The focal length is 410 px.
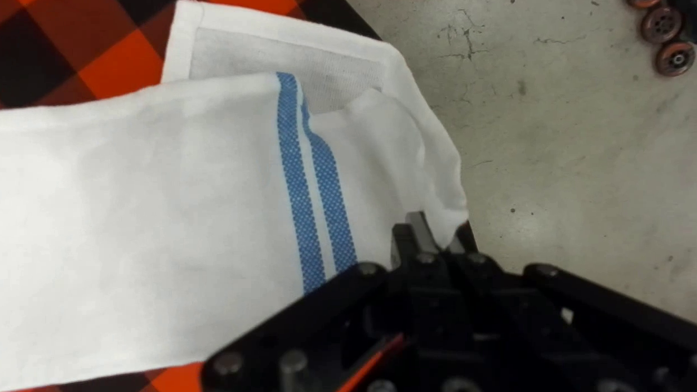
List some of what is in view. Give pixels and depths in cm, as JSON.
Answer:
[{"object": "floor", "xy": [549, 189], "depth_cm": 106.5}, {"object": "towel", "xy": [149, 217], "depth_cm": 20.9}]

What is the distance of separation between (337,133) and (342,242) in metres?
0.058

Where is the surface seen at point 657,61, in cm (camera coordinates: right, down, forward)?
(79.4, -34.5, 105.1)

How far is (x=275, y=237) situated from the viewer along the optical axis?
0.208 meters

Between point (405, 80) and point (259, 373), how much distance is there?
17.9cm

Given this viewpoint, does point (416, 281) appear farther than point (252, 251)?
No

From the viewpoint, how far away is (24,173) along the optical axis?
0.206 metres

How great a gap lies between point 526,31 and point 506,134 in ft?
0.822

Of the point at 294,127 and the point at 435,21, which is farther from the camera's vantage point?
the point at 435,21

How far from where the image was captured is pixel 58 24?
0.213 m

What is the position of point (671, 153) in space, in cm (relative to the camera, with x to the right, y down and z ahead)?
(87.0, -11.5, 110.2)

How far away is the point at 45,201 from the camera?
209 mm

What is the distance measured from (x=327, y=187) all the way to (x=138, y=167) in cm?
9.7

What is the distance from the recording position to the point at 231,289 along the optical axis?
0.685 ft

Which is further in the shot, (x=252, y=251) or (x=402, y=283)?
(x=252, y=251)

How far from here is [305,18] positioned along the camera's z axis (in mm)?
234

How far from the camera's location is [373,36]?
0.243 meters

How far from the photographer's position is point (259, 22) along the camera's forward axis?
22.6 cm
